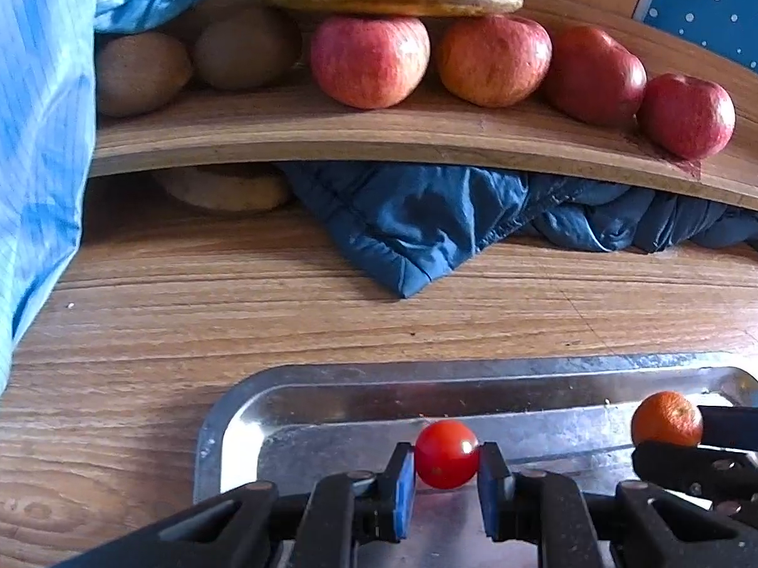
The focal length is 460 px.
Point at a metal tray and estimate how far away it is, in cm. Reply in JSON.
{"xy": [241, 409], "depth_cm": 16.6}
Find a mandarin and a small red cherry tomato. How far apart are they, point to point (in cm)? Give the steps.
Mandarin: at (666, 418), depth ≈ 16.3 cm
Small red cherry tomato: at (445, 453), depth ≈ 13.2 cm
Difference across the image ≈ 8.6 cm
Depth difference = 16.3 - 13.2 = 3.1 cm
Straight-line distance = √(difference across the image² + depth difference²) = √(8.6² + 3.1²) = 9.1 cm
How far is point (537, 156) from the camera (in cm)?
22.6
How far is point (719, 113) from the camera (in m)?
0.225
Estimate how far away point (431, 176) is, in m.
0.224
